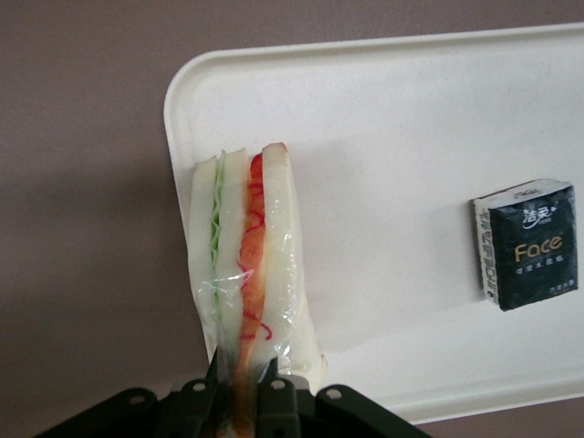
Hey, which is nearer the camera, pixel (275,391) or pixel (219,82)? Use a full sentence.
Checking pixel (275,391) against pixel (219,82), the one with less depth is pixel (275,391).
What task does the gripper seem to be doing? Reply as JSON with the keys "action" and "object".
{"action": "gripping or picking up", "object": "wrapped sandwich"}
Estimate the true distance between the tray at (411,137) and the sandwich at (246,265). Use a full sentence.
The distance from the tray at (411,137) to the sandwich at (246,265) is 0.147 metres.
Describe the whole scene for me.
A white tray with rounded corners lies on a plain brownish surface. A sandwich in clear wrapping is at the tray's left side, with black gripper jaws at its lower end. A small dark packet with "Face" printed on it sits on the right side of the tray.
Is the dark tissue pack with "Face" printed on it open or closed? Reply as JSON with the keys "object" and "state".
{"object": "tissue pack", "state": "closed"}
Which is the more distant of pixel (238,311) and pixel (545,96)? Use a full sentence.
Ranking pixel (238,311) and pixel (545,96) by depth, the farther comes out as pixel (545,96).
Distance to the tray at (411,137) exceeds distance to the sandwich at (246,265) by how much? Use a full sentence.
The depth offset of the tray at (411,137) relative to the sandwich at (246,265) is 0.092 metres.
